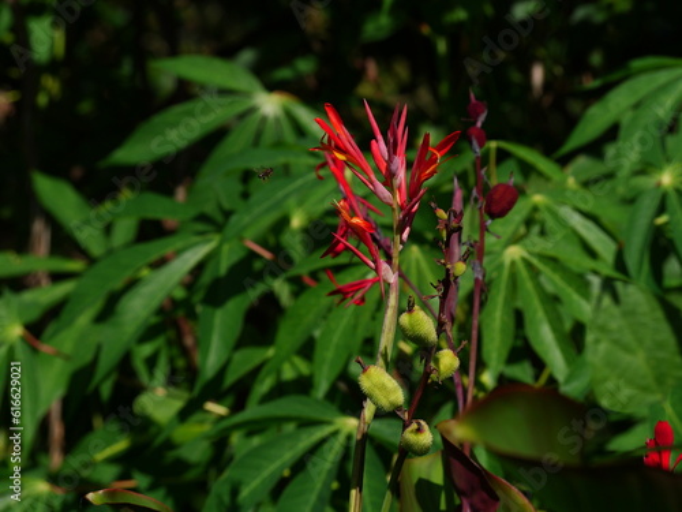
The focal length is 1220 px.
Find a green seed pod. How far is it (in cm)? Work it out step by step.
Position in the image: (418, 325)
Opposite edges: (408, 301), (431, 346)
Apparent size = √((431 − 408)² + (346 − 301)²) = 51 px
Actual size ≈ 2.6 cm
Distance from the camera = focal length × actual size / apparent size = 1220 × 2.6 / 51 = 62.2 cm
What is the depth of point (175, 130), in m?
1.15
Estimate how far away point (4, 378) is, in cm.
112.5
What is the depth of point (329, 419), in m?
0.87
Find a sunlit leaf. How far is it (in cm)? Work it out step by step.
Position in the image: (210, 73)
Opposite edges: (154, 60), (262, 85)
Apparent size = √((262 − 154)² + (85 − 60)²) = 111 px
Actual size ≈ 10.8 cm
Distance from the camera = focal length × actual size / apparent size = 1220 × 10.8 / 111 = 118.7 cm
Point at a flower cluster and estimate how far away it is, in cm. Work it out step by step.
Position in the image: (379, 186)
Opposite edges: (356, 303), (396, 107)
Apparent size = √((396 − 356)² + (303 − 107)²) = 200 px
Actual size ≈ 10.6 cm
Distance from the camera = focal length × actual size / apparent size = 1220 × 10.6 / 200 = 64.7 cm
